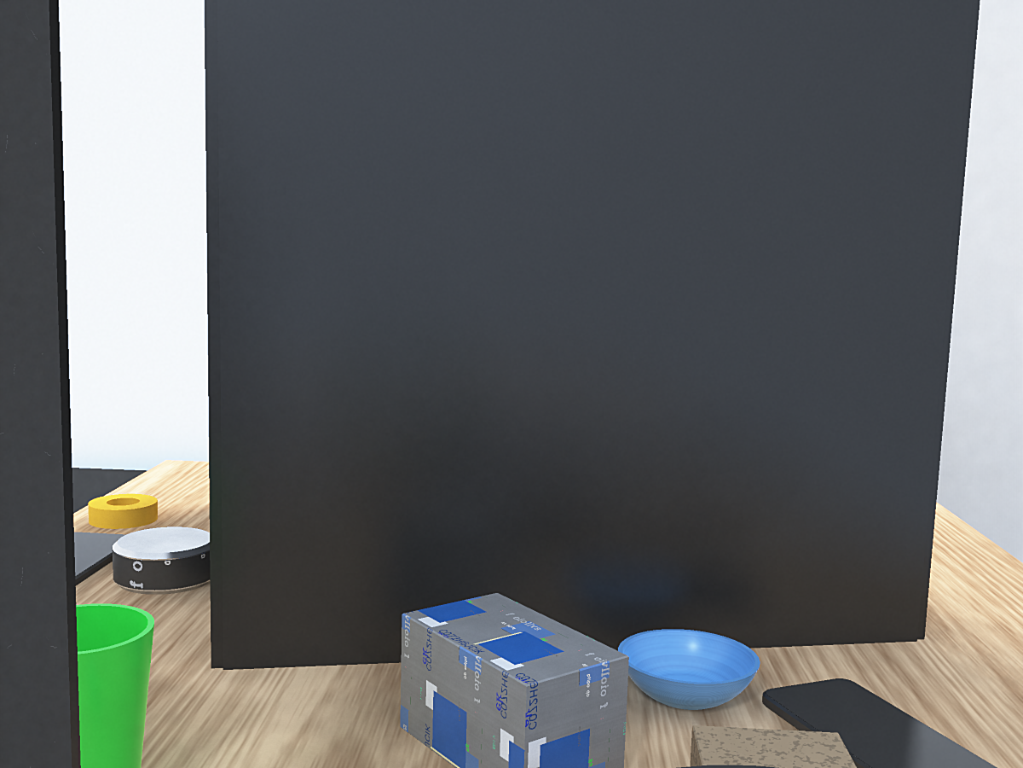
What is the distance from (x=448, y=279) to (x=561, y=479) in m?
0.16

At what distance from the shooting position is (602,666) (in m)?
0.58

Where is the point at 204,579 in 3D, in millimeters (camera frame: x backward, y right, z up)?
(-892, -256, -163)

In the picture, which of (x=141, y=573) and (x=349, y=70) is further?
(x=141, y=573)

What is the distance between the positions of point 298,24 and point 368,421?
259 mm

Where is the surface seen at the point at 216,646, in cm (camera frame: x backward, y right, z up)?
(-73.0, -20.1, -17.9)

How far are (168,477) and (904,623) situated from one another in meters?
0.85

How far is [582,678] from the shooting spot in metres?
0.57

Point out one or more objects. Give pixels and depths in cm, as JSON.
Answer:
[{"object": "box", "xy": [511, 688], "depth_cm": 55.7}, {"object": "can", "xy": [162, 561], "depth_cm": 86.7}]

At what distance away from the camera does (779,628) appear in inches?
31.44

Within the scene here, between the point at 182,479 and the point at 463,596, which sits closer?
the point at 463,596

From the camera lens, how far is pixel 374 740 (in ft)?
2.09

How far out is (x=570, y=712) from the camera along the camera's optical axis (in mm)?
567

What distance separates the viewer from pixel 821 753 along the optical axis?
0.55 m

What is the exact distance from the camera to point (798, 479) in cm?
78.4

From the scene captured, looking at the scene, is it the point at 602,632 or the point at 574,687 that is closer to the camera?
the point at 574,687

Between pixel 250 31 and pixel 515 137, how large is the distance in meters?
0.18

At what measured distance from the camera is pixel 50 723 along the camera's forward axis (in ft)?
1.21
